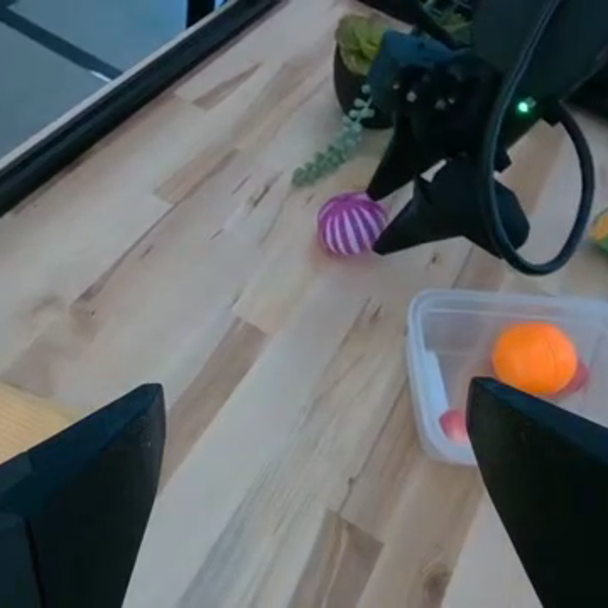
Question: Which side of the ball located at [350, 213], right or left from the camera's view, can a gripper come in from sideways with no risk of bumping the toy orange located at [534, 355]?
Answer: Left.

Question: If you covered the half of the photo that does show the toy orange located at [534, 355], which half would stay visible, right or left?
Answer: Left.

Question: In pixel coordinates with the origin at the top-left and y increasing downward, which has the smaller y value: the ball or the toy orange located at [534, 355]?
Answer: The ball.

